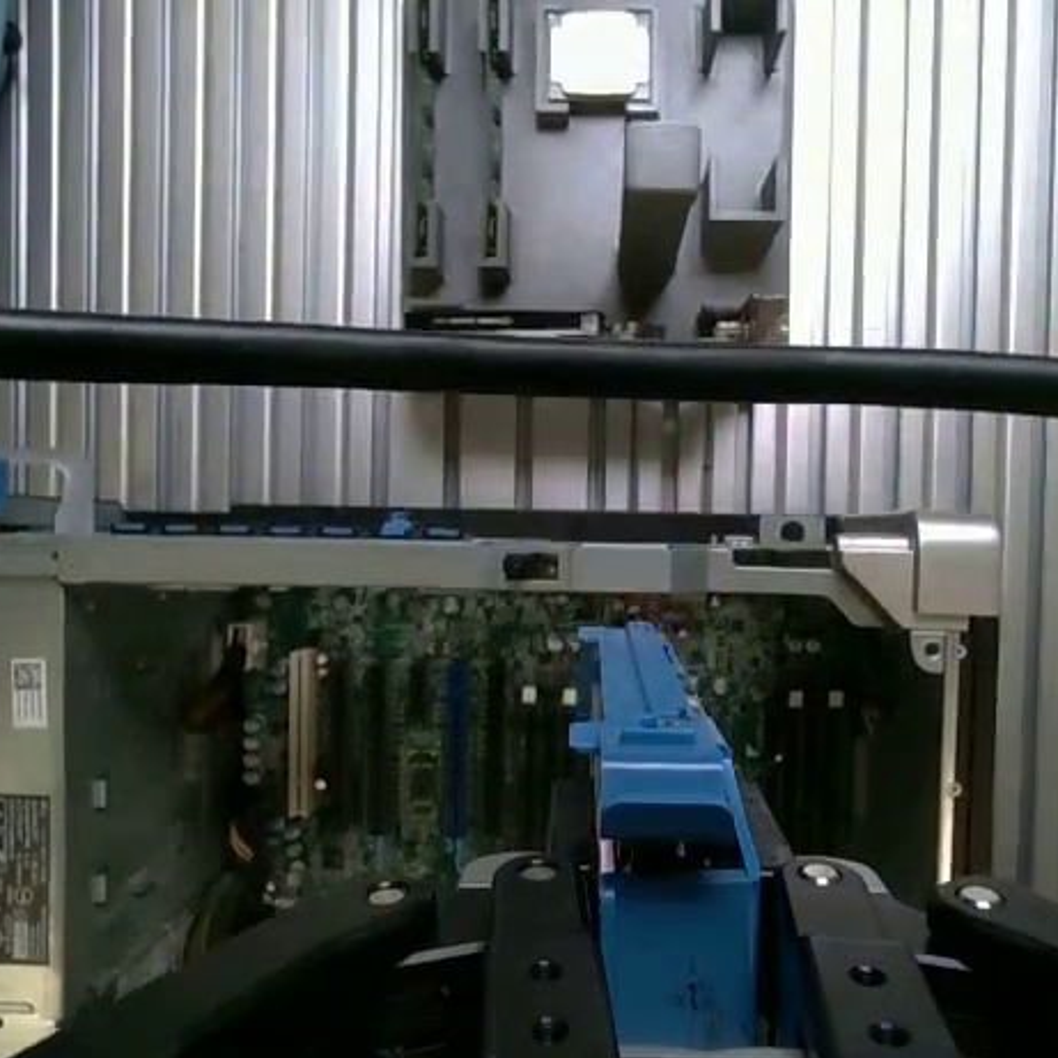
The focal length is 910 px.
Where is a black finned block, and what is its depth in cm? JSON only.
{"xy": [662, 150], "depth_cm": 34.4}
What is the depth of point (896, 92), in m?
0.48
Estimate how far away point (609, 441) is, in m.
0.49
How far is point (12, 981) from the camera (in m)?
0.34
